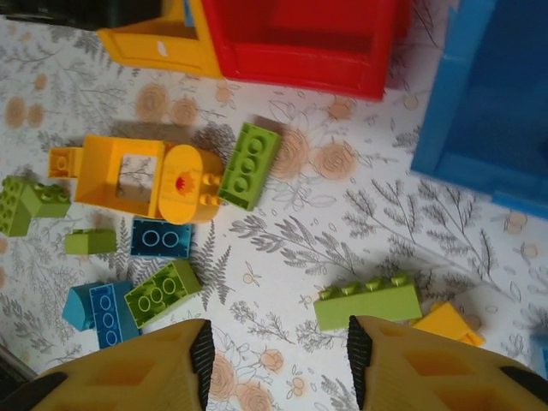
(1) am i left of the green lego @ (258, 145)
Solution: No.
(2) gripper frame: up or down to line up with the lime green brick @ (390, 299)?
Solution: down
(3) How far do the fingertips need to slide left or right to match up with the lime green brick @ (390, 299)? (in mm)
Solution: right by 68
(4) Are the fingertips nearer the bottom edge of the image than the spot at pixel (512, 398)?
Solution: No.
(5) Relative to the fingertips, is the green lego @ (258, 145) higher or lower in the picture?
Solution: Higher.
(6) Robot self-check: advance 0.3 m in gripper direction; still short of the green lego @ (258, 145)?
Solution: No.
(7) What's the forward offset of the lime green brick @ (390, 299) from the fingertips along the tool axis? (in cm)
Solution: 8.6
